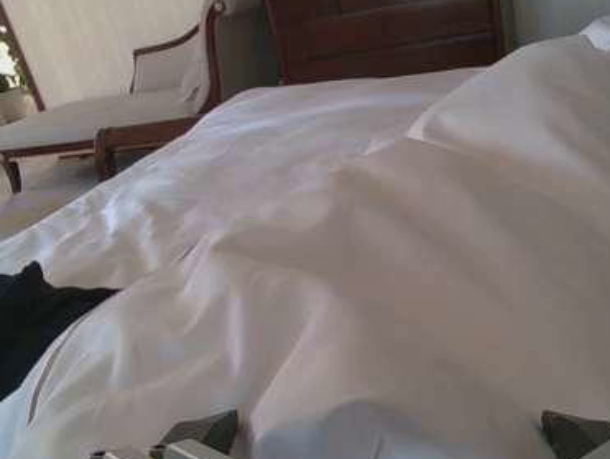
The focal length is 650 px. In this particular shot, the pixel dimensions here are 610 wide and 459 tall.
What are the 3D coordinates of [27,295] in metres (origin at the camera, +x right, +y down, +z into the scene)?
(-0.303, 0.073, 0.728)

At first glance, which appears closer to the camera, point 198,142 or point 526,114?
point 526,114

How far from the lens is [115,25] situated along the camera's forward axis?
421.3cm

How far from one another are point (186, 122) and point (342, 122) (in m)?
0.880

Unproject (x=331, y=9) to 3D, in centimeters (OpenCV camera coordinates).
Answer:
(13.2, -105.4, 316.3)

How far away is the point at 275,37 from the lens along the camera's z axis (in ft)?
10.964

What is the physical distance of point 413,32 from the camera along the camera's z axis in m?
3.047

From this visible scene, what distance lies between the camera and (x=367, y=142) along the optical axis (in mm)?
1156

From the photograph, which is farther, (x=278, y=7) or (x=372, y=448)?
(x=278, y=7)

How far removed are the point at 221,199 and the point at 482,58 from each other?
7.261 ft

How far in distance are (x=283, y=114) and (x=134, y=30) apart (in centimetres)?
300.2

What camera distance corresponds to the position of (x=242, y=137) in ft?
4.579

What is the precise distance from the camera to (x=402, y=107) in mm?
1329

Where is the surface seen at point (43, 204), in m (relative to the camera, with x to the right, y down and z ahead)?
(-1.458, -0.132, 3.753)

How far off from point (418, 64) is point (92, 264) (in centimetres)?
245.9

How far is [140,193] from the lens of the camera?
121.5cm

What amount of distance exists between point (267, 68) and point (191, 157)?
2435 mm

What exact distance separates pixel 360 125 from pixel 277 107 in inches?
14.80

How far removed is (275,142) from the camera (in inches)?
50.71

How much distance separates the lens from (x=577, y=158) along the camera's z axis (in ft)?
1.317

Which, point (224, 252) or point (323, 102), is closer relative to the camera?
point (224, 252)

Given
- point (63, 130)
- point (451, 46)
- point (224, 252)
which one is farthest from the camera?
point (63, 130)

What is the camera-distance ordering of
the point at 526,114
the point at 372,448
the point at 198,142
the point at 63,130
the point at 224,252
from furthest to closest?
the point at 63,130 → the point at 198,142 → the point at 526,114 → the point at 224,252 → the point at 372,448
